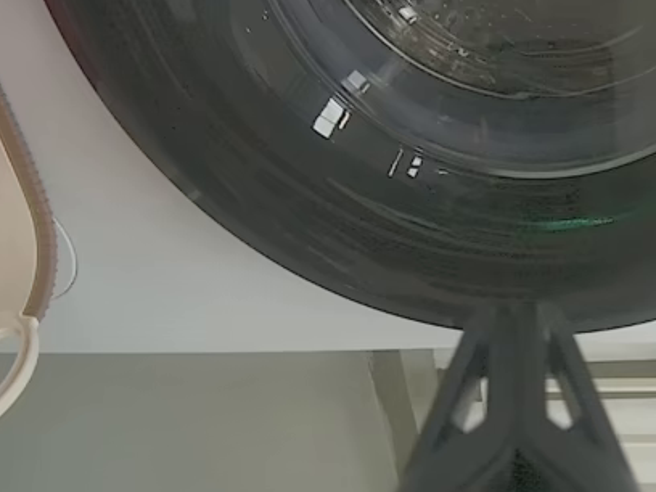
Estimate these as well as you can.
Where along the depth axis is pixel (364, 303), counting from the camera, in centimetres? 49.4cm
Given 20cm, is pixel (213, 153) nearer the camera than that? no
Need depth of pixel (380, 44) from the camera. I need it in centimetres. 48.3cm
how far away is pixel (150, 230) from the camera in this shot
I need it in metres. 0.545m
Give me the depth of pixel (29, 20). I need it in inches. 19.6in
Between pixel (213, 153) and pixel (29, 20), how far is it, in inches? 5.3in
